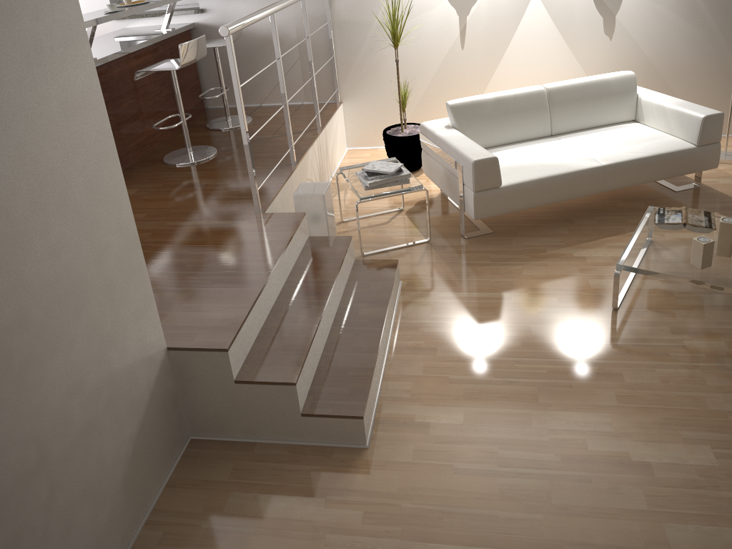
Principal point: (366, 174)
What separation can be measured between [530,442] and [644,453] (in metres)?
0.41

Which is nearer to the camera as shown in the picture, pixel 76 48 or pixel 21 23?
pixel 21 23

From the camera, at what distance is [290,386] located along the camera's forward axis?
7.92 ft

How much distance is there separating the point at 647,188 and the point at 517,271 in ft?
4.88

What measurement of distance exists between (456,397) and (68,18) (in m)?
2.07

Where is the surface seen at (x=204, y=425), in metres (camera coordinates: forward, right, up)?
(2.57, -0.66, -1.03)

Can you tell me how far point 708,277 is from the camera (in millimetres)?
2889

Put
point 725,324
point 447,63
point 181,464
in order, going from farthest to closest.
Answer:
point 447,63 → point 725,324 → point 181,464

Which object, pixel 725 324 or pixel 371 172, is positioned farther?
pixel 371 172

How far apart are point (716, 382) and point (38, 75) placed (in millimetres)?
2782

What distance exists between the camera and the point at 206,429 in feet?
8.44

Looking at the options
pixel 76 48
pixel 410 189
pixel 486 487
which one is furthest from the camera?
pixel 410 189

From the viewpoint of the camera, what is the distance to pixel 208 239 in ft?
10.8

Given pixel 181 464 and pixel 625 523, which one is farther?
pixel 181 464

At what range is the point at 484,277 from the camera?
353 centimetres

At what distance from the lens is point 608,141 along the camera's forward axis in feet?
13.8

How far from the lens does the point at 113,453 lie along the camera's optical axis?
81.6 inches

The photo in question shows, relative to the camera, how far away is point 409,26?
5281 millimetres

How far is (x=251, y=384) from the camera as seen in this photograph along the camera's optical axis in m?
2.44

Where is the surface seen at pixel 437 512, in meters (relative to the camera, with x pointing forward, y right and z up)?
(2.17, 0.25, -1.17)

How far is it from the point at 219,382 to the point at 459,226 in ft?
6.94

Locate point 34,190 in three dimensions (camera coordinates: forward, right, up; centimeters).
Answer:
(174, -92, -4)

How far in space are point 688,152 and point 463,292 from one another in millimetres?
1846
